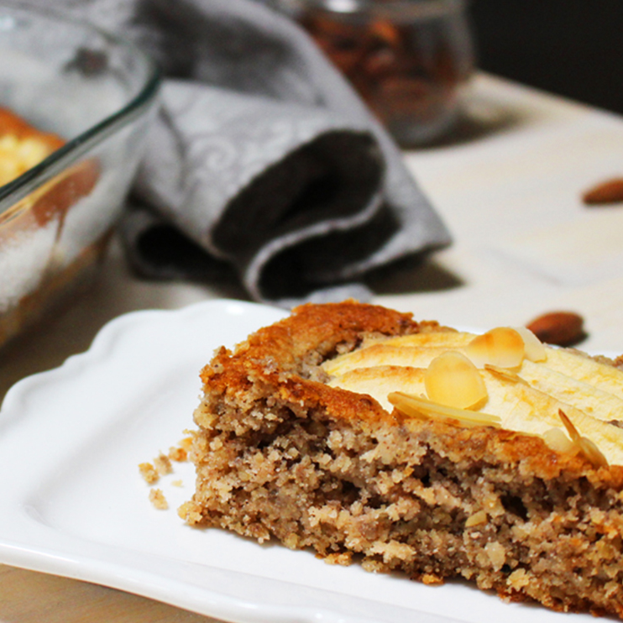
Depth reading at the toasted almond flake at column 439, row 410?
0.245 meters
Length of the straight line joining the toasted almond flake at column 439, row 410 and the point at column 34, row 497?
0.078 meters
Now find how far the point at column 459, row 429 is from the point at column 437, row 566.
0.026 meters
